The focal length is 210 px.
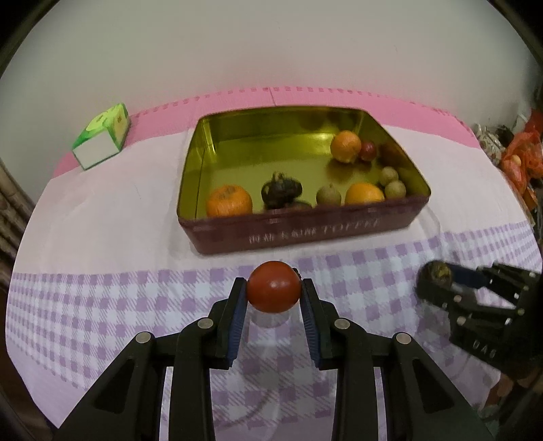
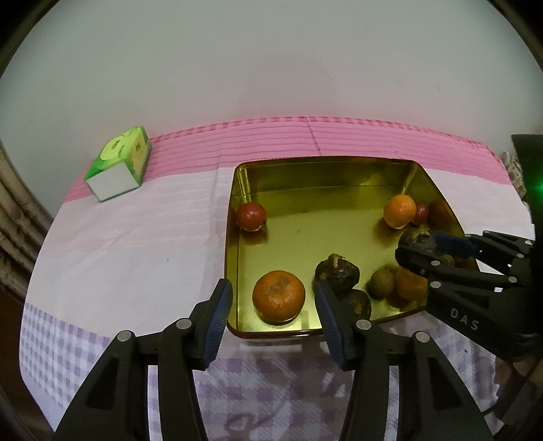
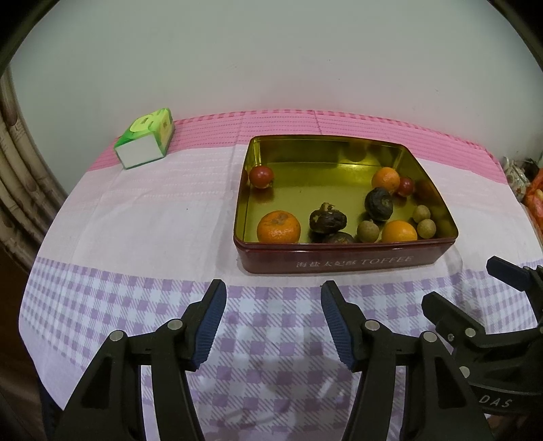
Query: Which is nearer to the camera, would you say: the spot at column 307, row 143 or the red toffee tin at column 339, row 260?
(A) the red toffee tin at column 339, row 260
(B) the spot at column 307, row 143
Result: (A)
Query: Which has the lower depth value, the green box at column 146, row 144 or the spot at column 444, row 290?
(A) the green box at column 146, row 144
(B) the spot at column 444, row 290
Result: (B)
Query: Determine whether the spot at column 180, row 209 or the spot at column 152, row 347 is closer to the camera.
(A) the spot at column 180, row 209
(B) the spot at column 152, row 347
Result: (B)
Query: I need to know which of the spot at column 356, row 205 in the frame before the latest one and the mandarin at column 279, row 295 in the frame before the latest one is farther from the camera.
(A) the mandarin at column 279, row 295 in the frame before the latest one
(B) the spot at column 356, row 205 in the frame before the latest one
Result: (B)
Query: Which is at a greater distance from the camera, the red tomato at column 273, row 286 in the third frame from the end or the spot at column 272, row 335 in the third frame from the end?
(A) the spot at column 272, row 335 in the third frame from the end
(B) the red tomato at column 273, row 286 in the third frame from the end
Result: (A)
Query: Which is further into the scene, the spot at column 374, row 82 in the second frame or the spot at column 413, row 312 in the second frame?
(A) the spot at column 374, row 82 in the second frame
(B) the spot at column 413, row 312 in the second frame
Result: (A)
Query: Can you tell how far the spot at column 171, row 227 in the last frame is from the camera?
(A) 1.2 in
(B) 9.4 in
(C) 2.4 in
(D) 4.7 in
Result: (B)
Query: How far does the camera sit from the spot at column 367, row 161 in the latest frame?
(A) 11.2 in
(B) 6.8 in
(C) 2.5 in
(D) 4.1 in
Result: (A)
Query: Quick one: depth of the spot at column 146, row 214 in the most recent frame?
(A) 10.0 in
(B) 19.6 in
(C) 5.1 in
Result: (A)
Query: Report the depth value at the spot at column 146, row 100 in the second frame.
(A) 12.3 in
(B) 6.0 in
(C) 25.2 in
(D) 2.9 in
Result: (A)
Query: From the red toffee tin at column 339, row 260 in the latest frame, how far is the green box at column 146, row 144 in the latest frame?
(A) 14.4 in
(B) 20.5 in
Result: (A)
